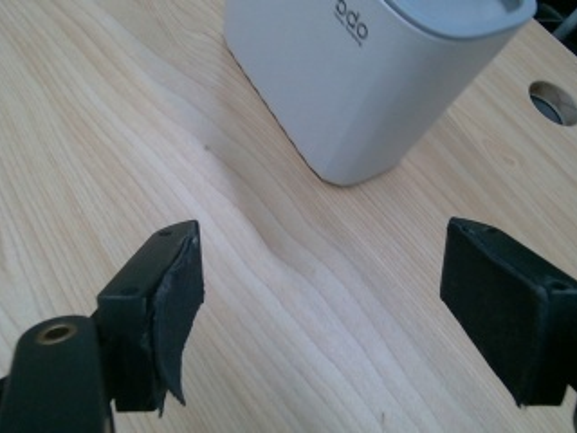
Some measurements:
**Question:** Taking depth into account, what's the distance between the point at column 570, row 22 and the point at column 473, row 105? [cm] No need to be exact. Don't use digits.
**Answer:** one hundred fifty-six centimetres

**Question:** What is the direct line distance between the point at column 44, row 197 and the point at column 383, row 388? [cm] No need to be exact. Don't use digits.
**Answer:** nineteen centimetres

**Question:** Looking at this photo, what's the depth of the point at column 435, row 82? [cm] No need to be exact. Don't use digits.
**Answer:** sixteen centimetres

**Question:** please estimate depth for the point at column 383, row 388
[cm] No need to be exact. Don't use digits.
**Answer:** nineteen centimetres

